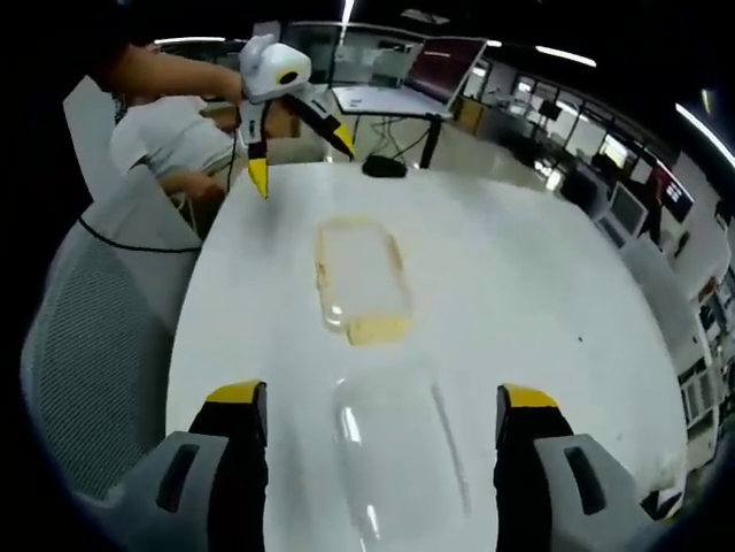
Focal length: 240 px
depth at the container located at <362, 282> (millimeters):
304
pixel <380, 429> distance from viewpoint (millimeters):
197
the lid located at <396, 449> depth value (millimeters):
186
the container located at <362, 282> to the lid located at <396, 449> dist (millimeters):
197
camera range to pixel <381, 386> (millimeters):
225
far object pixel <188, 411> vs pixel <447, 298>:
pixel <447, 298>
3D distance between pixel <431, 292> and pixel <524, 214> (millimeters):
410
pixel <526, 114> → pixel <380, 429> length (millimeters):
5576
